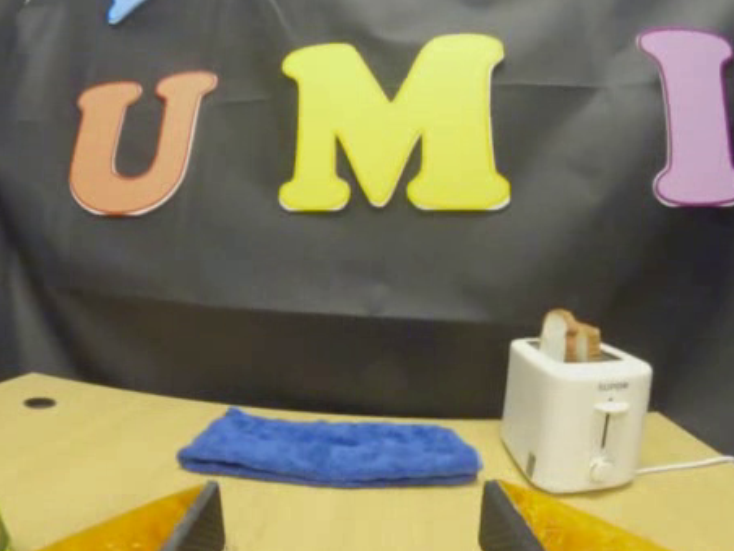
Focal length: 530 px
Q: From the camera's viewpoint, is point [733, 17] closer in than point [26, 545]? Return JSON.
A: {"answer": false}
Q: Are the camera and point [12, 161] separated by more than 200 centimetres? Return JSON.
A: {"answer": false}
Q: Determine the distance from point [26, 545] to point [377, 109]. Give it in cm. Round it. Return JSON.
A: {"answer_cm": 79}
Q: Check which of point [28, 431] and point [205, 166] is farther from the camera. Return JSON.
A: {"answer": "point [205, 166]"}
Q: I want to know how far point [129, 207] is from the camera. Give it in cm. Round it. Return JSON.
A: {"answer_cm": 87}
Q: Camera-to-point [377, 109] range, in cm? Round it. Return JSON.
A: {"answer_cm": 78}
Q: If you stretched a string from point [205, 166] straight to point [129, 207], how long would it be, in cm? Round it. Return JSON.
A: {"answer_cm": 17}
